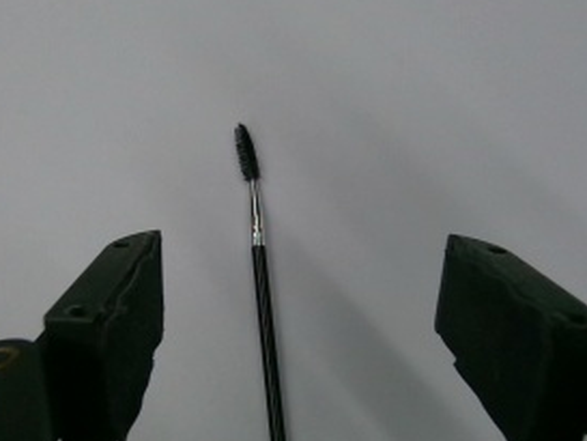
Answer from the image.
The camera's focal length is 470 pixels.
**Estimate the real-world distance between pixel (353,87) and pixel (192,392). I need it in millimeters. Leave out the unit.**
151

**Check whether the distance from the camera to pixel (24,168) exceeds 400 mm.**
No.

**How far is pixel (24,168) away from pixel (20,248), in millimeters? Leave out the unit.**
38

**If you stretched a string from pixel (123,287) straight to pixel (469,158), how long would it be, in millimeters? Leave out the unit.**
173

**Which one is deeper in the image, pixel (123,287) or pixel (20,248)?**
pixel (20,248)

